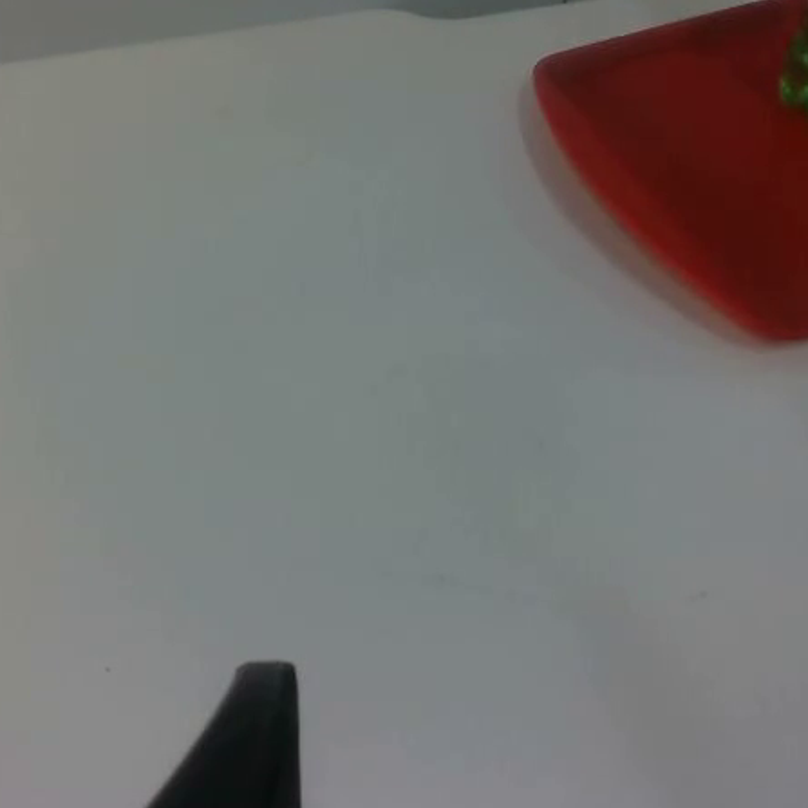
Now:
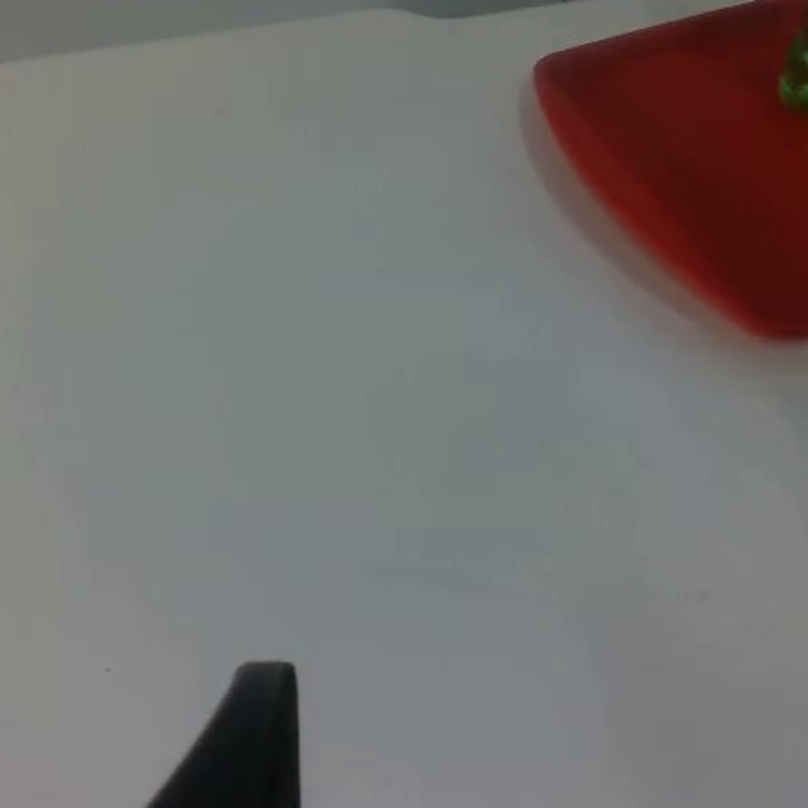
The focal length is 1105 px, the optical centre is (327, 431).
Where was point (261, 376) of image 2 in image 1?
[261, 377]
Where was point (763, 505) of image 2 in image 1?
[764, 506]
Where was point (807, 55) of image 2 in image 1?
[806, 56]
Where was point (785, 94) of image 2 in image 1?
[785, 96]
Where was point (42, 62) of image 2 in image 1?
[42, 62]
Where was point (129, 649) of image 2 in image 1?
[129, 651]
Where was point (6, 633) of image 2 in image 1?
[6, 634]
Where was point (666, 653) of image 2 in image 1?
[667, 654]
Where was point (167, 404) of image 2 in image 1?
[167, 404]
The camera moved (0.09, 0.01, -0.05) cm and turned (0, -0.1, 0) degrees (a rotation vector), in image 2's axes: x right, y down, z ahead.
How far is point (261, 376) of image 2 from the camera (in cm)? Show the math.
Match in image 1: (261, 377)
Lens distortion: small
Corrected for the turn = (261, 377) rotated by (0, 0.1, 0) degrees = (263, 377)
Parallax in x = 263 - 261 = 2 px, too small to triangulate
Estimated depth: about 53.0 cm
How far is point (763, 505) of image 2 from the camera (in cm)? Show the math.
Match in image 1: (764, 506)
Lens distortion: small
Corrected for the turn = (764, 506) rotated by (0, 0.1, 0) degrees = (766, 506)
Parallax in x = 766 - 763 = 3 px, too small to triangulate
Estimated depth: about 46.9 cm
